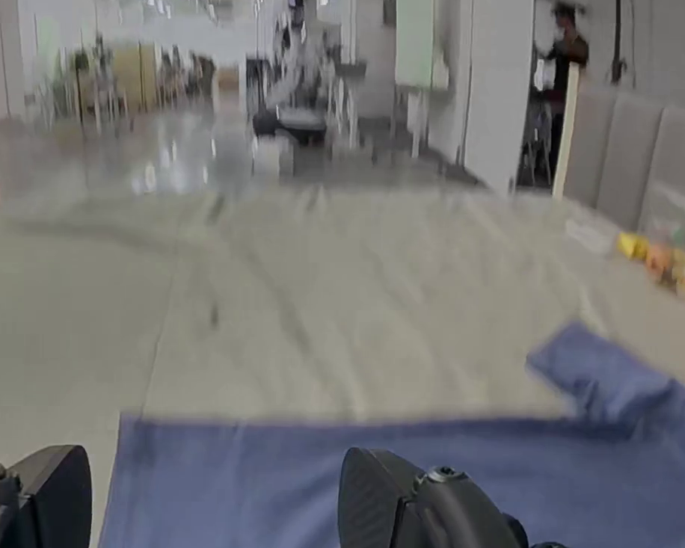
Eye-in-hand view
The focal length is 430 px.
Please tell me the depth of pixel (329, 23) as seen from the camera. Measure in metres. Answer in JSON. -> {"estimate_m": 6.22}
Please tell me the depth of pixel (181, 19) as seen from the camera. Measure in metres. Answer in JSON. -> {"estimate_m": 5.70}
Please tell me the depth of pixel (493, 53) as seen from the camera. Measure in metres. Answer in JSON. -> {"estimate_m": 2.88}
